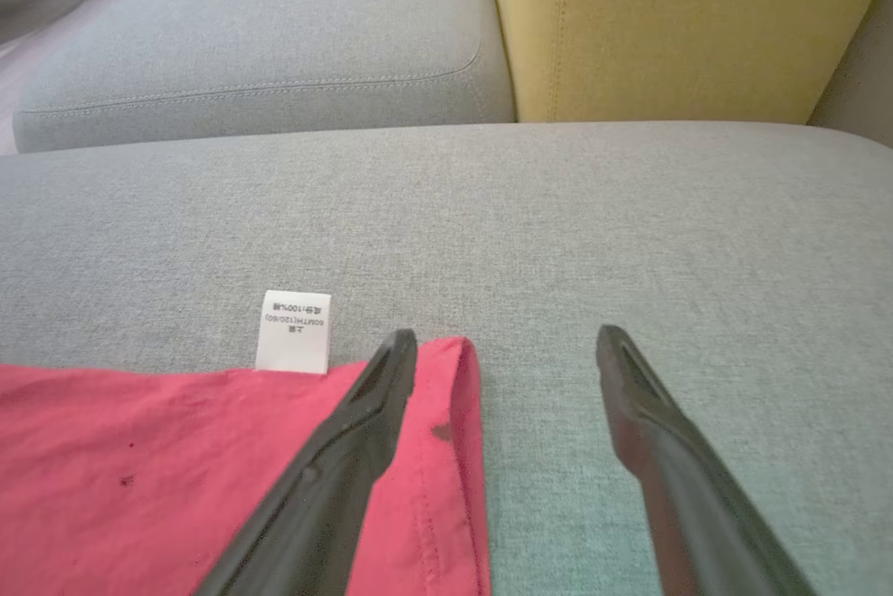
Check whether the white care label near [293, 331] measures more than 2 inches from side to side.
No.
